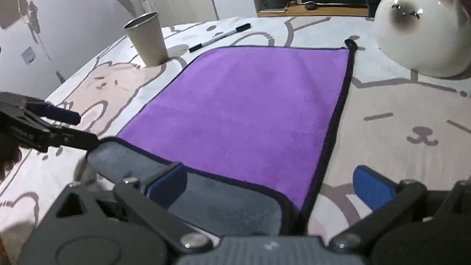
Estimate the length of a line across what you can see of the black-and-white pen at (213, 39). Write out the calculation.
True size ~ 14.8 cm
Edge pixels: (188, 50), (250, 24)
Size in the image = sqrt((250 - 188)**2 + (50 - 24)**2) = 67 px
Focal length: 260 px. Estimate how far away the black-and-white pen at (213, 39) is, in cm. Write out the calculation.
Distance = focal length * true size / size in the image = 260 * 14.8 / 67 = 57.4 cm
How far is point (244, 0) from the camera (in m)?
2.135
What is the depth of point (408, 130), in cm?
25.0
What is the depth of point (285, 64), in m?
0.392
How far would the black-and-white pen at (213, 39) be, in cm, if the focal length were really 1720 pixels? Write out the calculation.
Distance = focal length * true size / size in the image = 1720 * 14.8 / 67 = 379.9 cm
